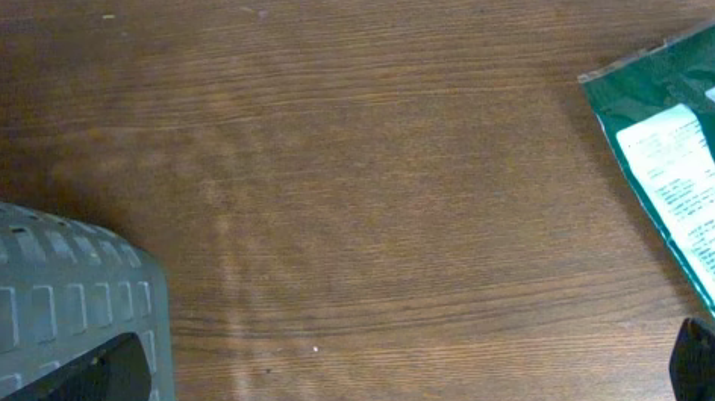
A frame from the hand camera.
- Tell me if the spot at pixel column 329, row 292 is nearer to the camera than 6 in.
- No.
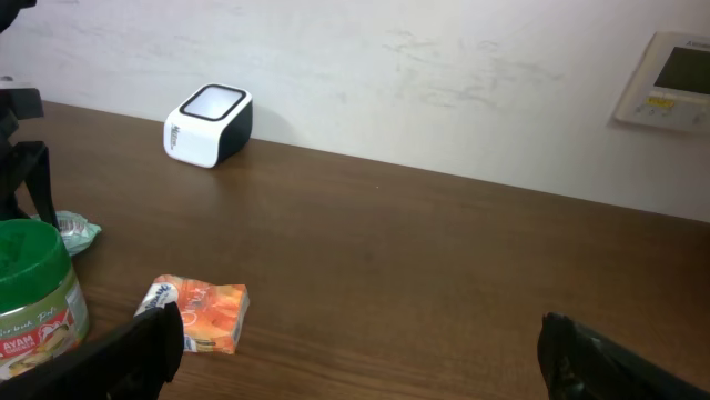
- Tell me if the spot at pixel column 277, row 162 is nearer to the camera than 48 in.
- Yes.
